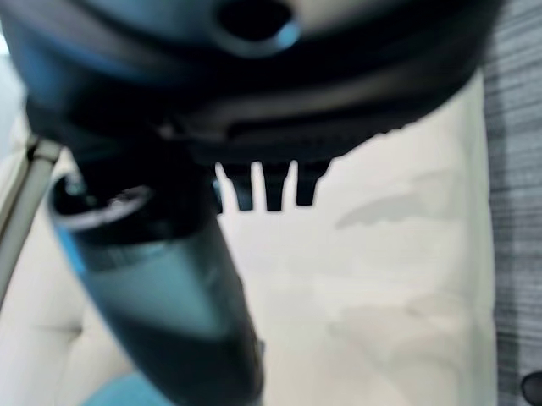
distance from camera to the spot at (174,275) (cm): 6.8
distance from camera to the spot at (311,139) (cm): 6.5
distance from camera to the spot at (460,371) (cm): 25.7
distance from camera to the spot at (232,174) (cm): 10.9
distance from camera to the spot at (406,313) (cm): 26.5
